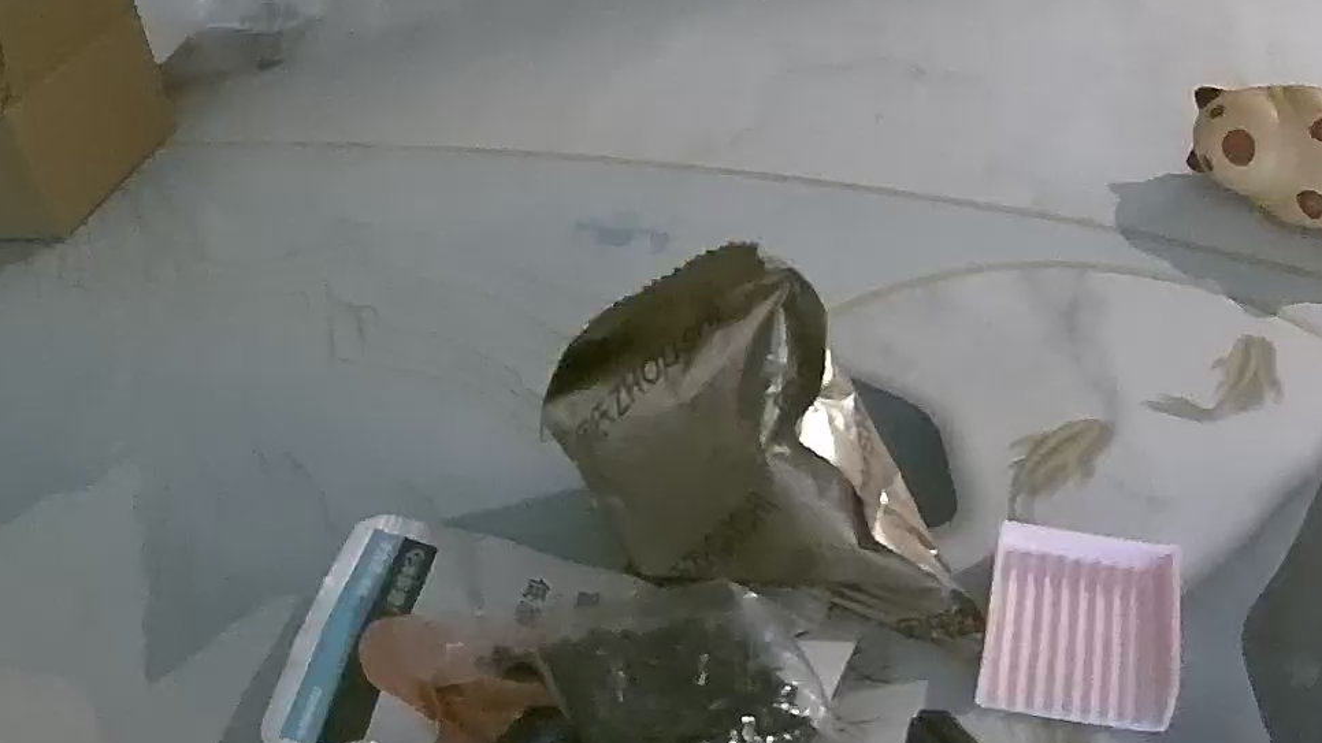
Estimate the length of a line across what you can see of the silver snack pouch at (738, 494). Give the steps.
Actual size ≈ 5.5 cm
Edge pixels: (629, 550), (873, 426)
Size in the image = √((873 − 629)² + (550 − 426)²) = 274 px
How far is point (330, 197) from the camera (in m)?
0.339
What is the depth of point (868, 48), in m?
0.386
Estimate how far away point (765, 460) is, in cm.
18.1
